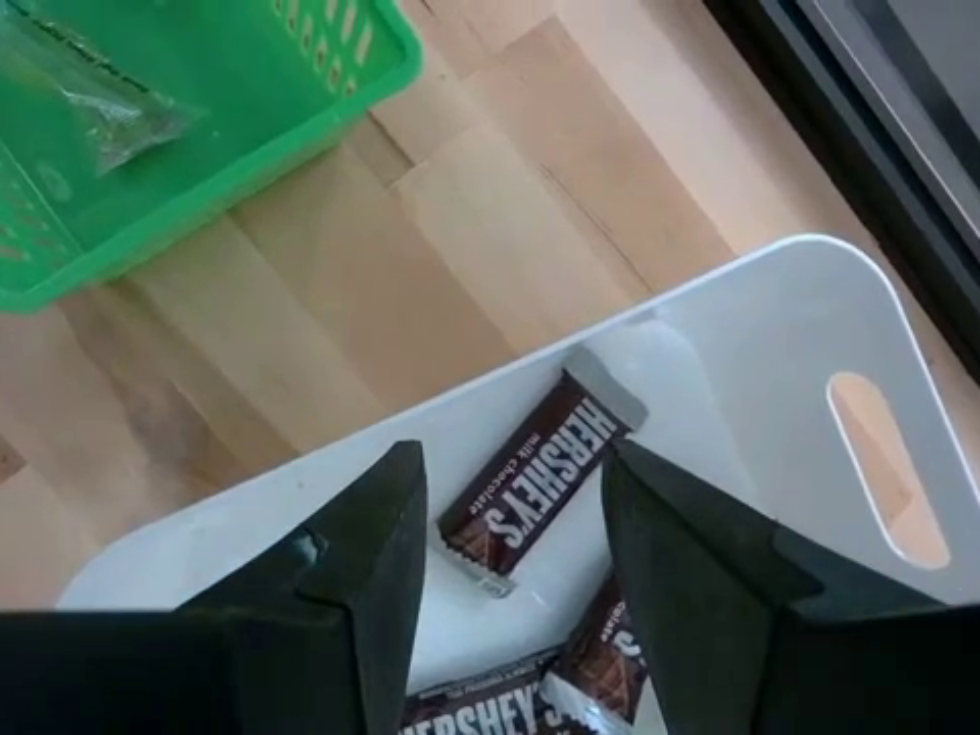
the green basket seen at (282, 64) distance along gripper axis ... 12.8 cm
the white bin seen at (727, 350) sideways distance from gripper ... Right by 7.2 cm
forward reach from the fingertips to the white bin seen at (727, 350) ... 10.6 cm
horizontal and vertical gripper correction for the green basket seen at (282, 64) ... Left by 6.8 cm and up by 7.0 cm
